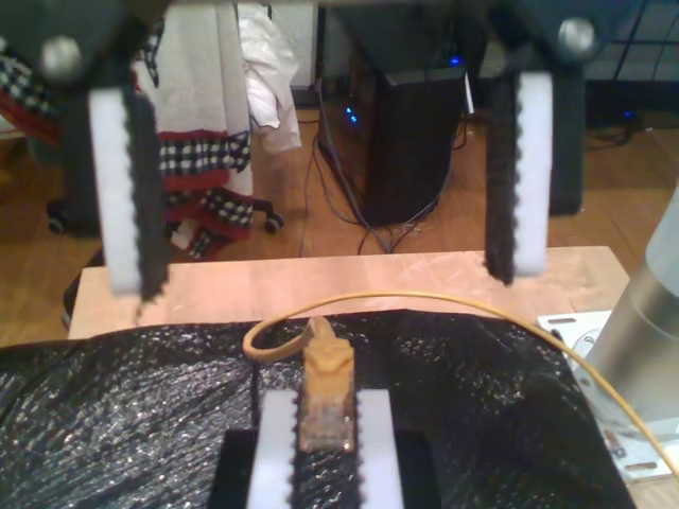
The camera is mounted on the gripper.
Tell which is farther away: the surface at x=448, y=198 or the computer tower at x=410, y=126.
surface at x=448, y=198
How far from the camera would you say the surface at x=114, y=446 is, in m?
0.45
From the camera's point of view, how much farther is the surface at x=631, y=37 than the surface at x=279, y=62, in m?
0.77
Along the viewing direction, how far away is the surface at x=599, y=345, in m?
0.60
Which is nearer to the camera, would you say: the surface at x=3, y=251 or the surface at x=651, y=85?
surface at x=3, y=251
